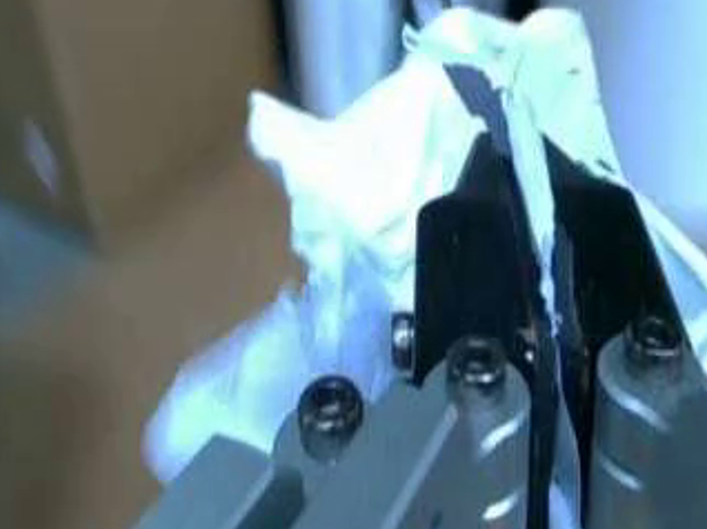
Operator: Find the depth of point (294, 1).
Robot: 995 mm
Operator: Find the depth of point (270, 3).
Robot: 1060 mm
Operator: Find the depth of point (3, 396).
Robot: 733 mm
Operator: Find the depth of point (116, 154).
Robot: 906 mm
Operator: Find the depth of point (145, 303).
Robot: 811 mm
